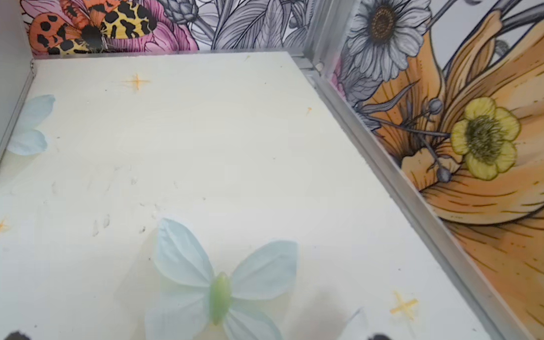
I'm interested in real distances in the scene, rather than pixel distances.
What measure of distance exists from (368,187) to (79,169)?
252 millimetres

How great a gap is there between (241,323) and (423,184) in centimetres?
26.4

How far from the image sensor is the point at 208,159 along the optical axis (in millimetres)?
297

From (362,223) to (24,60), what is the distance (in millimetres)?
347

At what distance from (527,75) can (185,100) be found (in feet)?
0.924

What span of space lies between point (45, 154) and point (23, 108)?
0.222 feet

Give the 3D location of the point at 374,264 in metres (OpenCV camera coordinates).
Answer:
(0.070, 0.064, 0.268)

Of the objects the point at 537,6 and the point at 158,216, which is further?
the point at 537,6

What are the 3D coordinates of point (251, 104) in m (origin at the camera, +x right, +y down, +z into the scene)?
(-0.025, -0.066, 0.363)

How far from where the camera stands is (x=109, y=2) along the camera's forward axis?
366 millimetres

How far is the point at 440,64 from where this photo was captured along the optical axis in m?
0.359

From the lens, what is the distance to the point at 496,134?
32.2 centimetres

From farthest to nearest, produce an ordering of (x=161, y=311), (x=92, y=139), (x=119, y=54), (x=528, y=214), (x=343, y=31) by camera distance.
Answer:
1. (x=343, y=31)
2. (x=119, y=54)
3. (x=528, y=214)
4. (x=92, y=139)
5. (x=161, y=311)

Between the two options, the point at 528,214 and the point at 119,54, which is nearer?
the point at 528,214

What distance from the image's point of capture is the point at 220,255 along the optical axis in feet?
0.781

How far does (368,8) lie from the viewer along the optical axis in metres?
0.426

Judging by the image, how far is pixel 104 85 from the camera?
12.78 inches

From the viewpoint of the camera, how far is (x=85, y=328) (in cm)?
18.2

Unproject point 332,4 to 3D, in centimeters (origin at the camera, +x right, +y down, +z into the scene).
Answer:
(7.4, -20.6, 46.5)

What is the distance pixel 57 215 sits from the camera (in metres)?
0.221

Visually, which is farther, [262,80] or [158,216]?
[262,80]

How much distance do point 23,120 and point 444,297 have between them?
0.368 m

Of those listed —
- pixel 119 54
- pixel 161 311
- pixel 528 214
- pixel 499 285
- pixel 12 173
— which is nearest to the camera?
pixel 161 311
